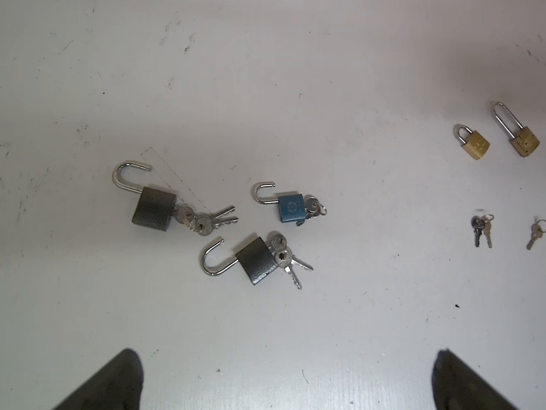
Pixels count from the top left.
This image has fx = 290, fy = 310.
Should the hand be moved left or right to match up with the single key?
right
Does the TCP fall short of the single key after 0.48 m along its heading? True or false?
false
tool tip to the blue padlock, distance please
0.194 m
